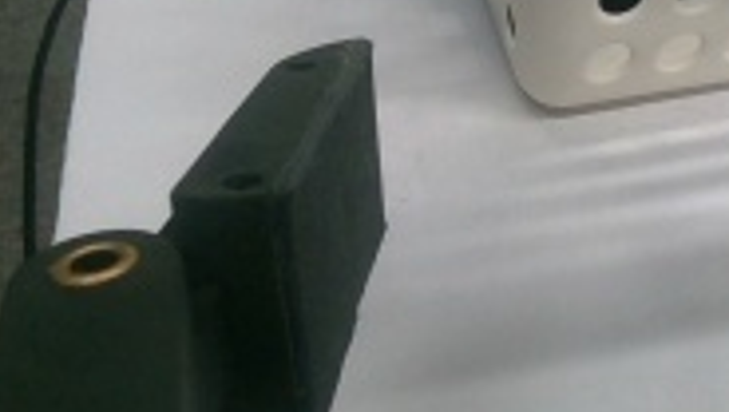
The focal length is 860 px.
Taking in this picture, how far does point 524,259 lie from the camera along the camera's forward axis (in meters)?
0.145

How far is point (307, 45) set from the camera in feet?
0.598

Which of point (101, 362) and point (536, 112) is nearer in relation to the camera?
point (101, 362)

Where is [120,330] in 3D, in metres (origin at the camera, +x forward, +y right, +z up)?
(0.073, -0.018, -0.010)

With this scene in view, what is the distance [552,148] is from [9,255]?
90.6cm

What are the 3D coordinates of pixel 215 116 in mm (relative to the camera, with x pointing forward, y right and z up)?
(172, -27, 17)

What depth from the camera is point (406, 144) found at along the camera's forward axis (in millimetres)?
163

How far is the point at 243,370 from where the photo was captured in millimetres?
86

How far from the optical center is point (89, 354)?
0.071m

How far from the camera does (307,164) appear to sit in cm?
8.5

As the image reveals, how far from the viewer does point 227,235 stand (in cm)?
8.2

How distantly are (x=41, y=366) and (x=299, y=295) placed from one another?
22 mm

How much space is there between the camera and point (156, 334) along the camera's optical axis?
0.071m

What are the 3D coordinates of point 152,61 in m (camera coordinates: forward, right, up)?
(0.183, -0.041, 0.029)

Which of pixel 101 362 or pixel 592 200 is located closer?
pixel 101 362

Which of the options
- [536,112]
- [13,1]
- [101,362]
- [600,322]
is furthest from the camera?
[13,1]

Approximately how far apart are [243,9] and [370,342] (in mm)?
85

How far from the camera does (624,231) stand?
5.77 inches

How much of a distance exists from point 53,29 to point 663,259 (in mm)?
1146

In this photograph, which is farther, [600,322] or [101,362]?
[600,322]

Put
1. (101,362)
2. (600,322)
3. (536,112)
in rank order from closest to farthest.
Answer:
(101,362), (600,322), (536,112)
